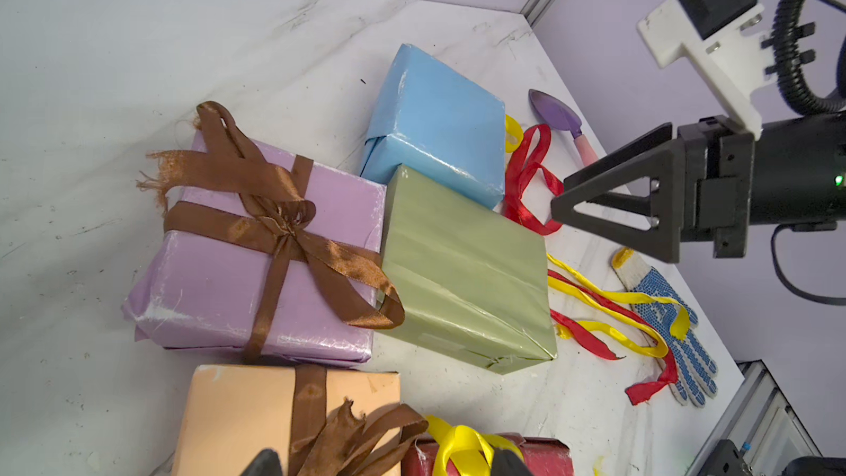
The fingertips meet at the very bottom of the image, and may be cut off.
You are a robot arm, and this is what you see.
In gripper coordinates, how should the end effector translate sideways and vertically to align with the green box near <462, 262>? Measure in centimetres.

It's 6.0 cm to the right and 4.9 cm down.

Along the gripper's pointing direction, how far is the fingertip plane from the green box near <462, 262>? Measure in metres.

About 0.217 m.

